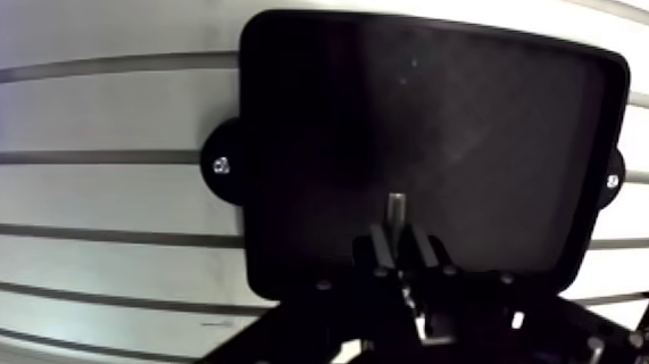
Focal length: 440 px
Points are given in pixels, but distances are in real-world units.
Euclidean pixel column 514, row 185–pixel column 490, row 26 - 8.8 centimetres.
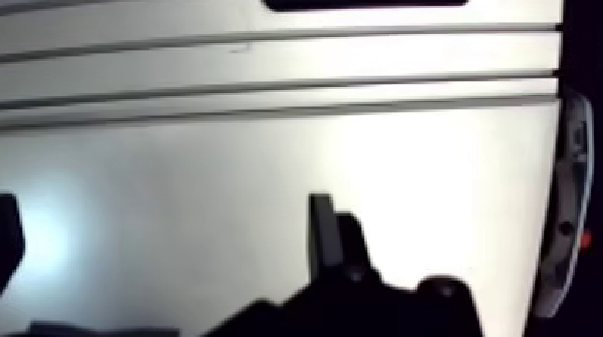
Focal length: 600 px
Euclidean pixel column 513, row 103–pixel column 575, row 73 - 117.6 centimetres.
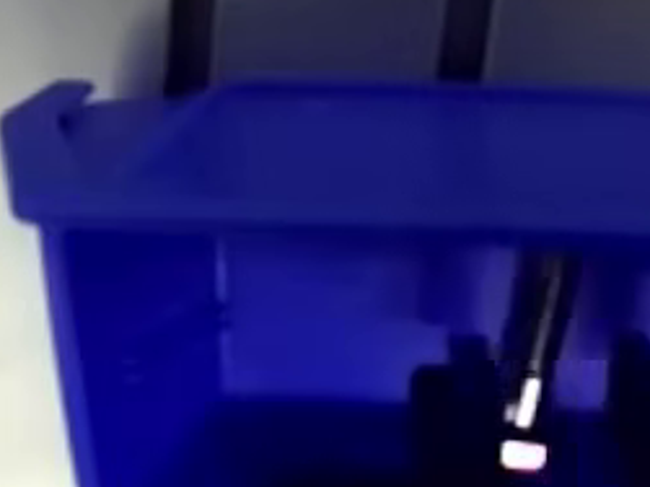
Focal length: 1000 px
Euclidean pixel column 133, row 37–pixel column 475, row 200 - 8.9 centimetres.
